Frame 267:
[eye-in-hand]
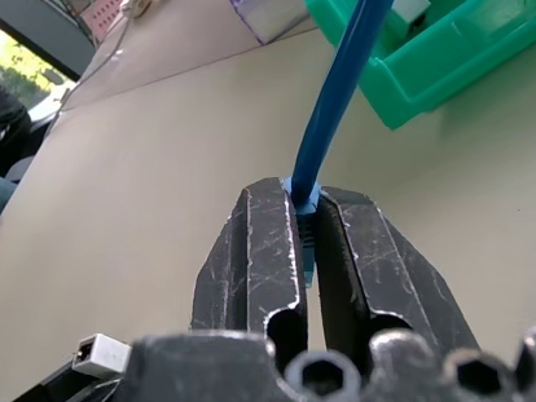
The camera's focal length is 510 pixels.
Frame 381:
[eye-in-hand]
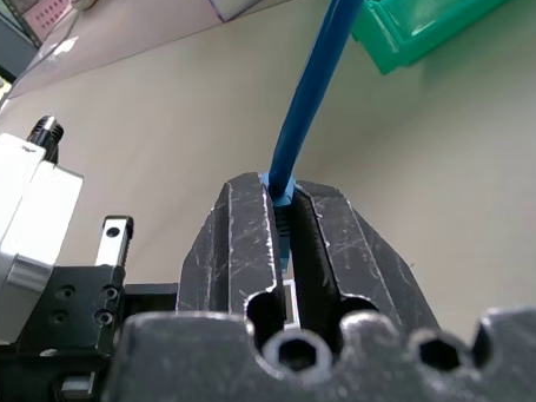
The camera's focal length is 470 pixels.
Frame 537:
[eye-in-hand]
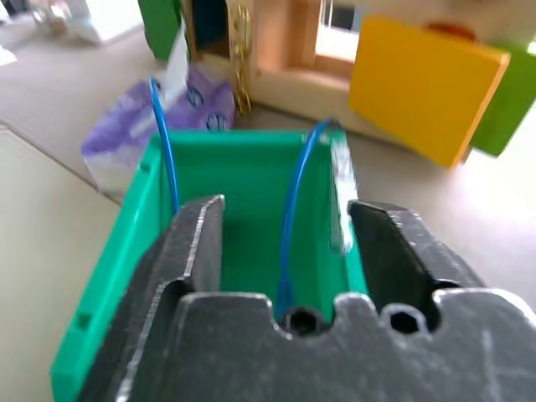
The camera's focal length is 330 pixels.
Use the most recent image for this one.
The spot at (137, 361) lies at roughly 2.2 inches from the camera.
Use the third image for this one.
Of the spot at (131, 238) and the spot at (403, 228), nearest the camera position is the spot at (403, 228).
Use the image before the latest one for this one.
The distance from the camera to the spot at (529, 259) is 5.9 inches.
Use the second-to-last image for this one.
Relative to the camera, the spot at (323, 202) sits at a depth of 3.3 inches.
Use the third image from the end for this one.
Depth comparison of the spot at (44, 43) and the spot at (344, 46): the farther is the spot at (44, 43).
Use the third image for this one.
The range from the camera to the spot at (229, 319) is 2.2 inches.
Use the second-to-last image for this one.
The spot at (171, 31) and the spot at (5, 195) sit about 13.5 inches from each other.
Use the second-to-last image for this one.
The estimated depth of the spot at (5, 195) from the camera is 4.8 inches.
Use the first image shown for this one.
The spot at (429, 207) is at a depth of 8.4 inches.
